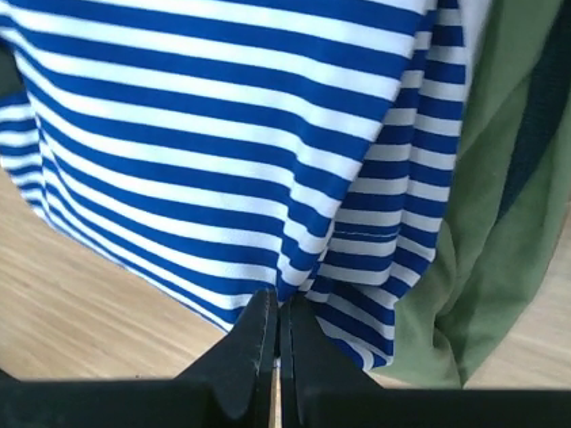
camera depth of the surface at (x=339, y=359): 9 cm.
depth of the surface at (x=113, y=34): 14 cm.
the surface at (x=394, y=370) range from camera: 21 cm.
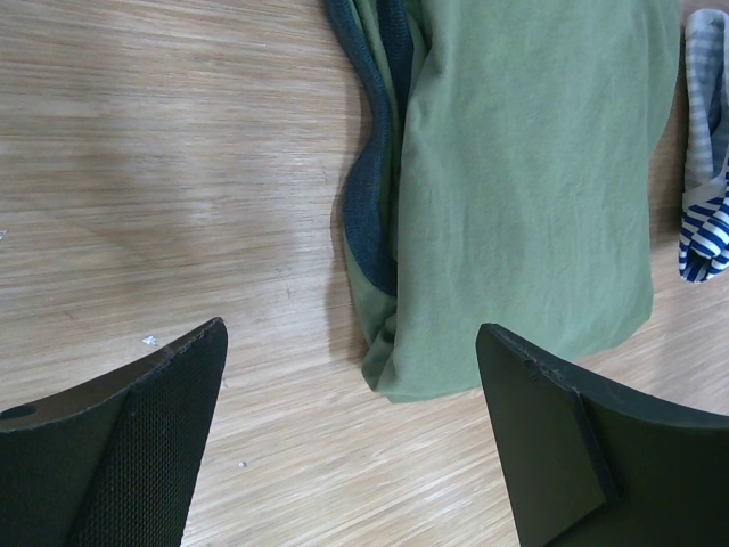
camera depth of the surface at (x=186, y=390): 11 cm.
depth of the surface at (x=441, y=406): 27 cm.
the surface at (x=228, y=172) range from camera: 17 cm.
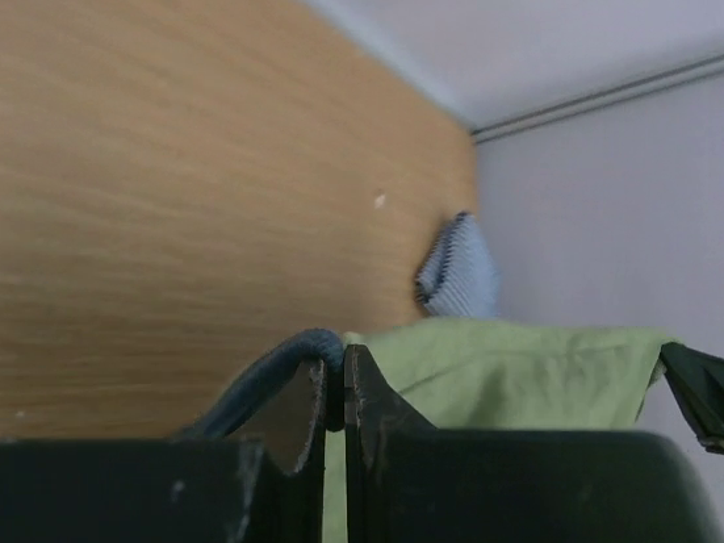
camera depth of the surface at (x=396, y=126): 72 cm.
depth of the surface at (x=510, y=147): 95 cm.
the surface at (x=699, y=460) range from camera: 70 cm.
